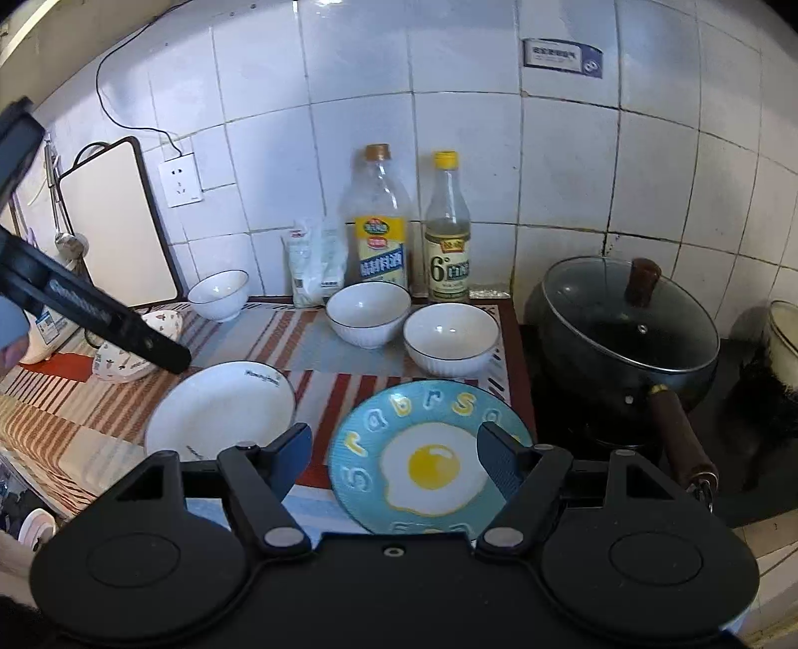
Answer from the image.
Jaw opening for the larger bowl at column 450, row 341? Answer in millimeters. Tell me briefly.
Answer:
My estimate is 113 millimeters.
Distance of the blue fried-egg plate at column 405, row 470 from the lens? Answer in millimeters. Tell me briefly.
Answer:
That's 358 millimeters.
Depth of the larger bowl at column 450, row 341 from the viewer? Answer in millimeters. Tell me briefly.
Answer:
I'd say 484 millimeters.
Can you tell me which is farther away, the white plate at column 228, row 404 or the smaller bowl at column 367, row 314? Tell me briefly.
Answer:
The smaller bowl, by depth.
